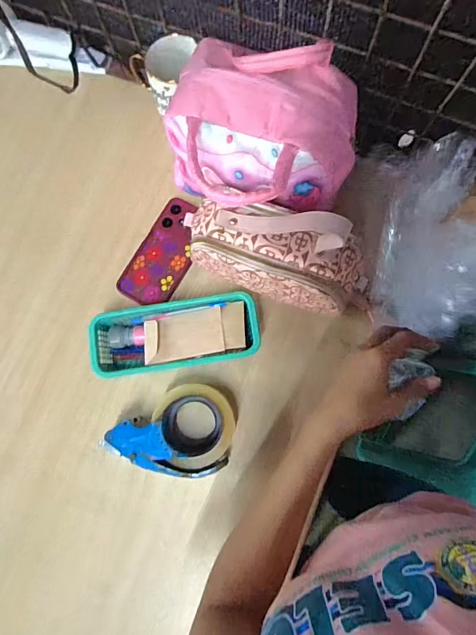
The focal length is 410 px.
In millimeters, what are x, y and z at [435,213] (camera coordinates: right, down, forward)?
(252, -132, 521)

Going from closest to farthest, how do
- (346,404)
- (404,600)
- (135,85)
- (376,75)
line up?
(404,600), (346,404), (376,75), (135,85)

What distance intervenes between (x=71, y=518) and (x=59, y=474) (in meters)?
0.063

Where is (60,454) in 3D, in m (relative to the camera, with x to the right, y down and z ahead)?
(-0.259, 0.200, 0.598)

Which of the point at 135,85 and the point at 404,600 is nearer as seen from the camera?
the point at 404,600

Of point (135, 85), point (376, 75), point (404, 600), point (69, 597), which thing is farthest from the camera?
point (135, 85)

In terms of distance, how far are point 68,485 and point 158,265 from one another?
343 mm

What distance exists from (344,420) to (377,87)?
41.8cm

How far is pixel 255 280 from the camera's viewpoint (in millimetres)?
481

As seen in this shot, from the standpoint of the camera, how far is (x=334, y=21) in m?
0.463

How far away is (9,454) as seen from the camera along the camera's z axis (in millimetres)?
601

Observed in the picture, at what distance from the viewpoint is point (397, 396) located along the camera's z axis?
39.7 centimetres

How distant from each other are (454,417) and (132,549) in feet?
3.967

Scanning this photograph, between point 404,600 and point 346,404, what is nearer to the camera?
point 404,600

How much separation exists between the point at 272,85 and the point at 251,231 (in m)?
0.151

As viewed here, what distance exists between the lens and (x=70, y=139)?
2.238 ft

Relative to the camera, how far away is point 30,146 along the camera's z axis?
688 mm

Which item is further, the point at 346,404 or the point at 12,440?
the point at 12,440

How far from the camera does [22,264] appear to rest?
25.42 inches

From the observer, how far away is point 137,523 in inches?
22.90

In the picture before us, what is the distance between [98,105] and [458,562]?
74.9 centimetres

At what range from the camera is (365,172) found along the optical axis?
2.032 ft

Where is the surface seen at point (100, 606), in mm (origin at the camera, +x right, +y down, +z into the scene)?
(-188, 397, 563)
